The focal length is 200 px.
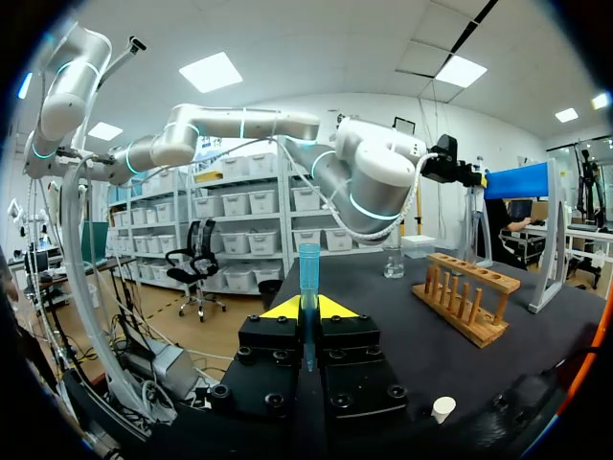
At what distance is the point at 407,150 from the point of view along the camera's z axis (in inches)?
13.75

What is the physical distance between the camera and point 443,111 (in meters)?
2.313

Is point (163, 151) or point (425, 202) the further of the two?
point (425, 202)

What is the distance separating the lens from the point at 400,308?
13.25 inches

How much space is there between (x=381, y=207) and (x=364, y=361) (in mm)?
292

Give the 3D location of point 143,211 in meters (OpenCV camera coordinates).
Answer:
(-2.408, -0.182, 2.172)

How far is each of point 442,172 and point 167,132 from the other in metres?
0.711

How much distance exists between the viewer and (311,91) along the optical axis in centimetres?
237.2

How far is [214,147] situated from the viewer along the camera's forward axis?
8.406 ft

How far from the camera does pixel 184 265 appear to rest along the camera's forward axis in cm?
171.4

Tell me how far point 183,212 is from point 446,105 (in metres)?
4.236

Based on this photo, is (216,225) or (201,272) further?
(216,225)

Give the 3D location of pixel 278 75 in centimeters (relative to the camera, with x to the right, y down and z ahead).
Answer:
(-39.0, -180.4, 194.9)

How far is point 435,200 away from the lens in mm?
2351

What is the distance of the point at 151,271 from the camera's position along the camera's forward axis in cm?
225.1

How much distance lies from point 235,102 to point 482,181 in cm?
305.5

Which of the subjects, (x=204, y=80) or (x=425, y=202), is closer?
(x=204, y=80)
